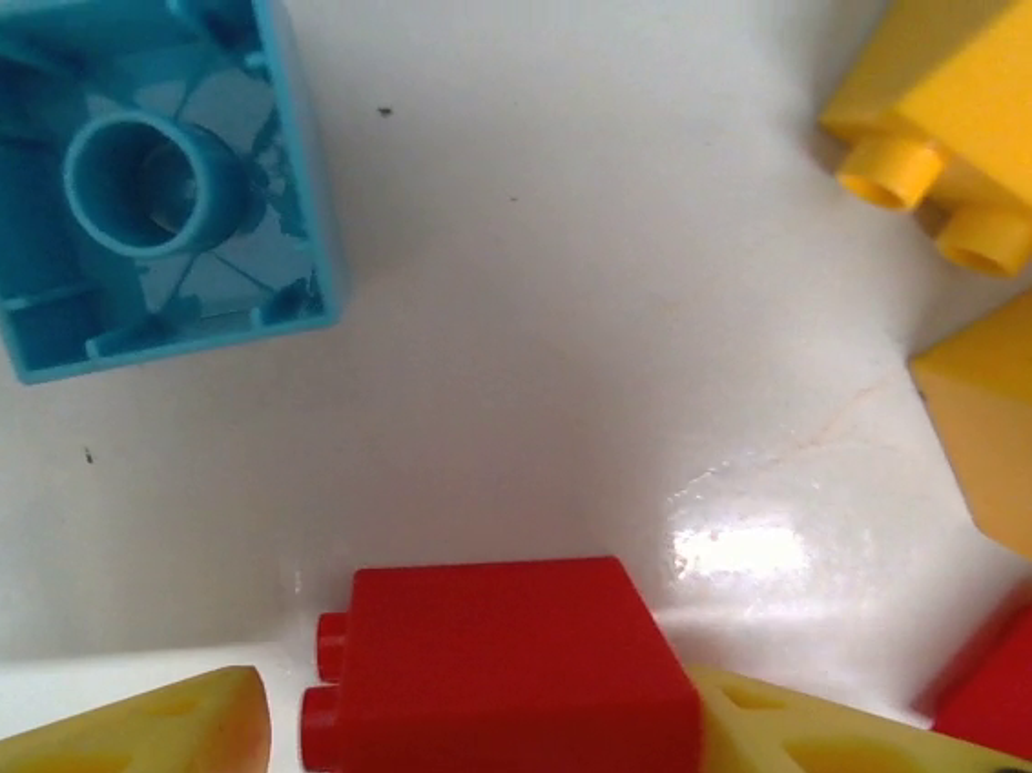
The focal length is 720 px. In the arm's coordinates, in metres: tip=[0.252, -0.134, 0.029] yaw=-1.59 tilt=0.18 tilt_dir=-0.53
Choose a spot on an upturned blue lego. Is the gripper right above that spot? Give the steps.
Upturned blue lego: pixel (123, 174)
Going straight down, the gripper lands at: (461, 703)
Gap right in the image ~ -0.034 m
Gap up in the image ~ 0.065 m
Image right, in the arm's axes = (cos(yaw), sin(yaw)) = (cos(-1.59), sin(-1.59)) = (-0.019, -1.000)
Image up, in the arm's axes = (-sin(yaw), cos(yaw)) = (1.000, -0.019)
Move = gap right * image right + gap up * image up = -0.034 * (-0.019, -1.000) + 0.065 * (1.000, -0.019) = (0.066, 0.033) m
Goal = tip + move = (0.252, -0.134) + (0.066, 0.033) = (0.318, -0.101) m
Length of the move = sqrt(0.066**2 + 0.033**2) = 0.074 m
Lined up (within 0.02 m)? 0.074 >= 0.02, so no
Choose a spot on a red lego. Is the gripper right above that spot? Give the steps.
Red lego: pixel (495, 700)
Going straight down, the gripper lands at: (461, 703)
Gap right in the image ~ 0.003 m
Gap up in the image ~ 0.012 m
Image right, in the arm's axes = (cos(yaw), sin(yaw)) = (cos(-1.59), sin(-1.59)) = (-0.019, -1.000)
Image up, in the arm's axes = (-sin(yaw), cos(yaw)) = (1.000, -0.019)
Move = gap right * image right + gap up * image up = 0.003 * (-0.019, -1.000) + 0.012 * (1.000, -0.019) = (0.012, -0.003) m
Goal = tip + move = (0.252, -0.134) + (0.012, -0.003) = (0.264, -0.137) m
Length of the move = sqrt(0.012**2 + (-0.003)**2) = 0.012 m
Lined up (within 0.02 m)? 0.012 < 0.02, so yes
